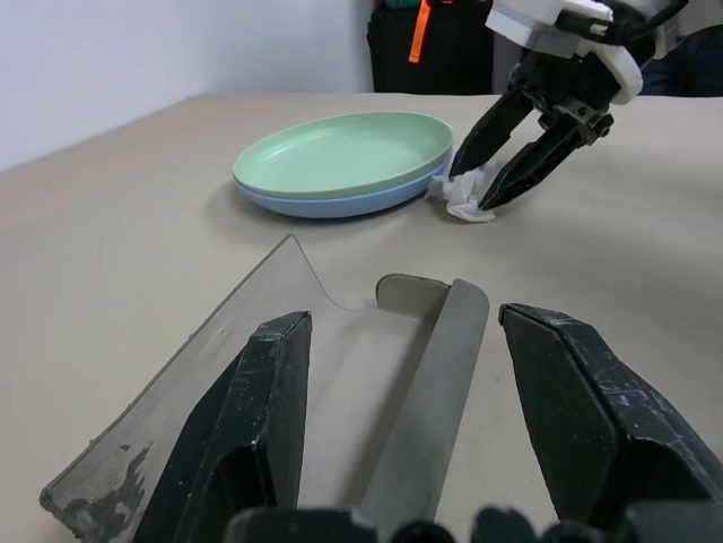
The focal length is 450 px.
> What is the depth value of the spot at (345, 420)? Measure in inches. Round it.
8 in
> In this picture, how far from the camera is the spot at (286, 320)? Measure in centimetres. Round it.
9 cm
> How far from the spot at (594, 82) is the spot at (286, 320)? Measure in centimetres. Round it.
25 cm
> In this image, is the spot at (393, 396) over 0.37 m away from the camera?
no
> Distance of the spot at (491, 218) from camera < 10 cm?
no
